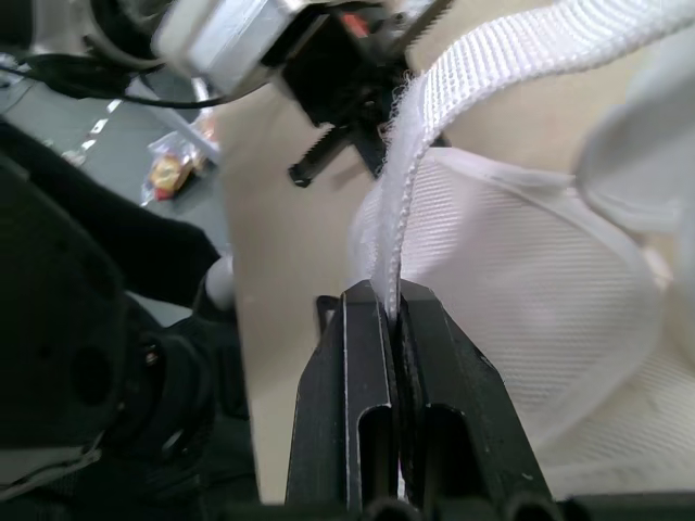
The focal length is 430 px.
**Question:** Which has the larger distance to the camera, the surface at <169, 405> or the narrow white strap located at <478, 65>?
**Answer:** The surface at <169, 405>.

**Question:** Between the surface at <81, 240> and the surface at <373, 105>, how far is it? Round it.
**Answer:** About 20 centimeters.

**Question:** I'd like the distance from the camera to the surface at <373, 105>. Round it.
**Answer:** About 19 centimeters.

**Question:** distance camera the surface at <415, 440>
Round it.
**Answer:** About 6 centimeters.

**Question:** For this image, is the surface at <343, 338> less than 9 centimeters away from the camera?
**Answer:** Yes.

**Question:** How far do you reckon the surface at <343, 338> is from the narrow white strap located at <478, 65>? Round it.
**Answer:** About 5 centimeters.

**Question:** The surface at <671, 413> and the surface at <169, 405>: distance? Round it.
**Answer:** About 29 centimeters.

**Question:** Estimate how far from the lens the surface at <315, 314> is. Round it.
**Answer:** About 22 centimeters.

